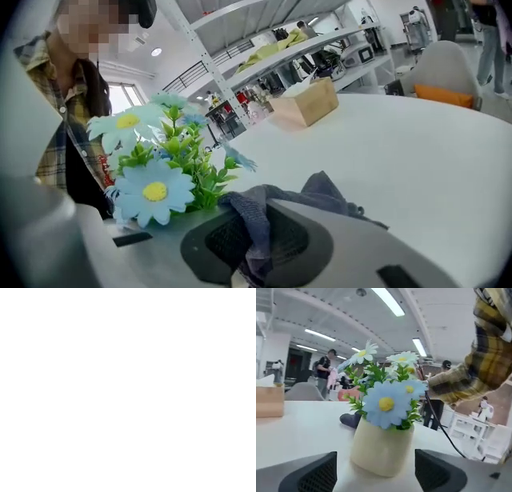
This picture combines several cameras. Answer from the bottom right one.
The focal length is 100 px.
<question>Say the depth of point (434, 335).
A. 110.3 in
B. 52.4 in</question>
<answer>A.</answer>
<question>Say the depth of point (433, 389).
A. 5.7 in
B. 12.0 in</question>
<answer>B.</answer>
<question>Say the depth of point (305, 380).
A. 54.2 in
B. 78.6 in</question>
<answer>A.</answer>
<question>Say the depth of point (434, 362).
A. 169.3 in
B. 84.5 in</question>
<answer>A.</answer>
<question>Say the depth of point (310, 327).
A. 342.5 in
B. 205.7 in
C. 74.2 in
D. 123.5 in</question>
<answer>D.</answer>
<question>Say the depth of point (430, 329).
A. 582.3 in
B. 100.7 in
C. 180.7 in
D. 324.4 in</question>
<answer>B.</answer>
